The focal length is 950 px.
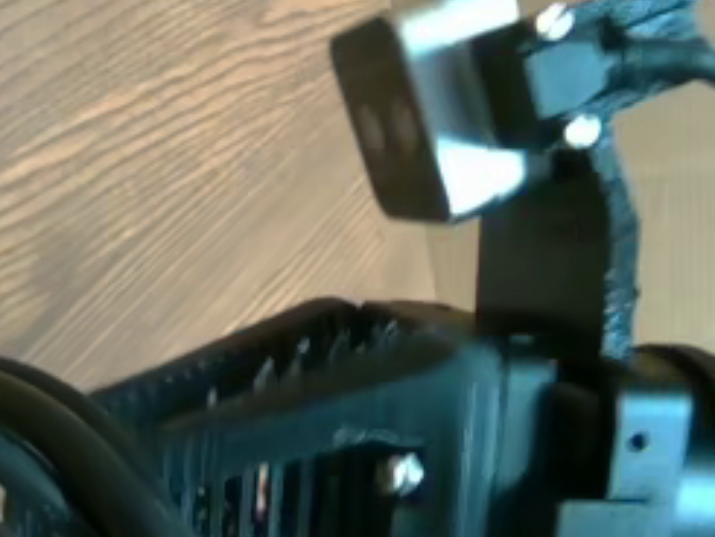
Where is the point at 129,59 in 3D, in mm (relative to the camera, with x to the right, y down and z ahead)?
(-123, -111, 508)

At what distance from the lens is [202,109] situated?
0.574m

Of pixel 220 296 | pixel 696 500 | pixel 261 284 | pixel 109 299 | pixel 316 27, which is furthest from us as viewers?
pixel 316 27

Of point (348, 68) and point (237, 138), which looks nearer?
point (348, 68)

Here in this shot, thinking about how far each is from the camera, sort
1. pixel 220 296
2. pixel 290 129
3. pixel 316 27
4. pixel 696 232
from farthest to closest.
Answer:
pixel 696 232 > pixel 316 27 > pixel 290 129 > pixel 220 296

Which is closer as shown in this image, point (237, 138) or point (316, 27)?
point (237, 138)

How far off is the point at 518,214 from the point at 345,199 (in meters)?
0.582

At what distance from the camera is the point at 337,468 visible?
0.158 metres

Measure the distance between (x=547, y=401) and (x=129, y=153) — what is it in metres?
0.390

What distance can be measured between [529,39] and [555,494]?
74 mm

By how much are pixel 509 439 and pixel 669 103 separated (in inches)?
29.32

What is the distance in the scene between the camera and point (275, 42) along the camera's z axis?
0.667 m

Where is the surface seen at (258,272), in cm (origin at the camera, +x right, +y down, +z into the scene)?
(-6.8, 0.4, 63.7)

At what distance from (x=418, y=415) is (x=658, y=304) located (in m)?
0.815

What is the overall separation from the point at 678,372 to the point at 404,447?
0.074 meters

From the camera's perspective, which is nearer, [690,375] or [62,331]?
[690,375]

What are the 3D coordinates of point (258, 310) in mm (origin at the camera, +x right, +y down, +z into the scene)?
(-68, 29, 636)

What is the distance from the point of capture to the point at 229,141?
603mm

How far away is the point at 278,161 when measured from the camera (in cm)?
66.8

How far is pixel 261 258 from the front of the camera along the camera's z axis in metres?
0.638

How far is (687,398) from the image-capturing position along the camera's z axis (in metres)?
0.154

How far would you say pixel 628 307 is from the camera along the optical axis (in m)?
0.172

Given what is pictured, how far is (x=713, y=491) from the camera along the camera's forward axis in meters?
0.183
